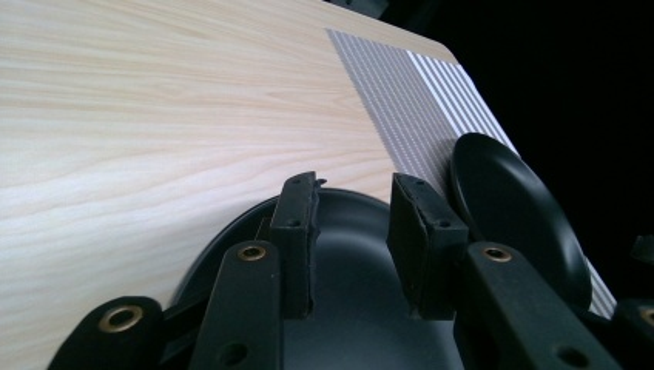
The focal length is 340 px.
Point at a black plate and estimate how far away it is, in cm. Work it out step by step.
Position in the image: (508, 207)
Edge pixels: (453, 155), (591, 292)
Apparent span = sqrt((591 - 453)**2 + (292 - 155)**2) = 194 px
Real span ~ 21.1 cm
Distance = focal length * real span / apparent span = 340 * 21.1 / 194 = 37.0 cm
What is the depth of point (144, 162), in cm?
19.2
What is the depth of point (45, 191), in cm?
15.8
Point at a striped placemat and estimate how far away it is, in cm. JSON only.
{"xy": [426, 105], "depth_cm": 42.6}
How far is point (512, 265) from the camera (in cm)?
6.4
